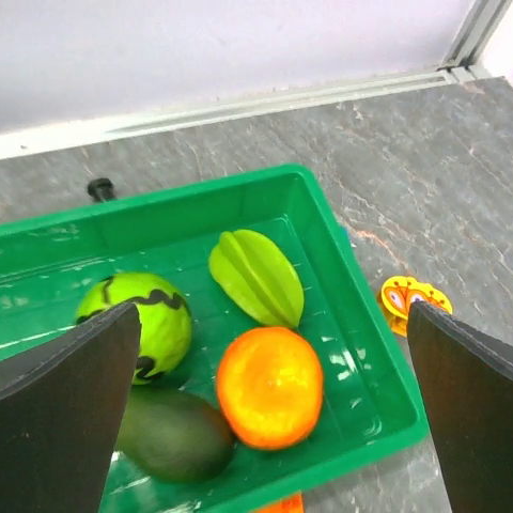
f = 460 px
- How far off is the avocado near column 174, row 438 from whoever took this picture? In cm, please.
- 29.3 centimetres
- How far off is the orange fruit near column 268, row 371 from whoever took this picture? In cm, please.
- 31.7 centimetres
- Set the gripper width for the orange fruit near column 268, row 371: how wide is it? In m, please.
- 0.073 metres
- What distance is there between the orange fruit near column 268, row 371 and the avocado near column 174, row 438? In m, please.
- 0.074 metres
